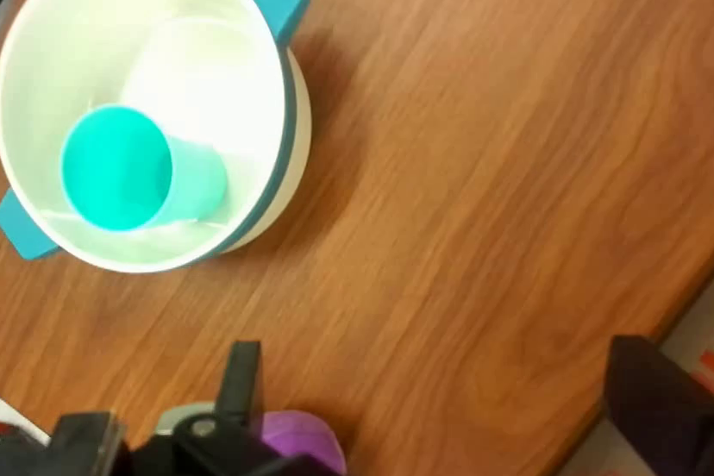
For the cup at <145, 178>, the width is 4.3 cm.
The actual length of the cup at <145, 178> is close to 6.3 cm.
